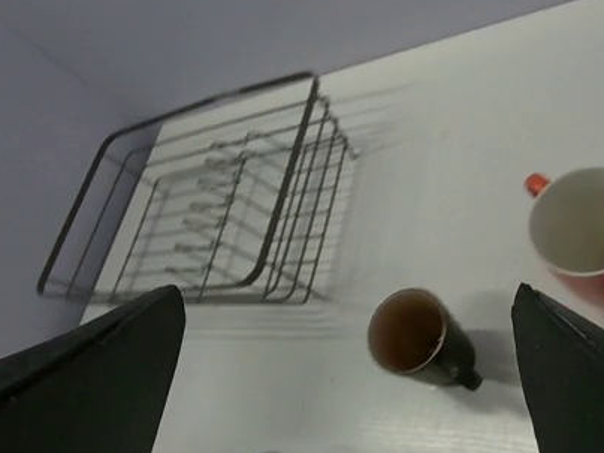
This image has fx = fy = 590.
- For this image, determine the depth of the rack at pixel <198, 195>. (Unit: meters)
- Depth: 0.869 meters.
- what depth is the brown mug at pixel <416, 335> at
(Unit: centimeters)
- I'd say 48.6 centimeters.
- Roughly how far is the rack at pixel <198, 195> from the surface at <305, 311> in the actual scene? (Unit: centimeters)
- 31.7 centimeters or so.
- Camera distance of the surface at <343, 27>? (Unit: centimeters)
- Around 72.3 centimeters.
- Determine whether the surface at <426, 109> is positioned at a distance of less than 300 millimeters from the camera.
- no
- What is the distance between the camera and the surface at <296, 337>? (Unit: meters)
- The depth is 0.618 meters.
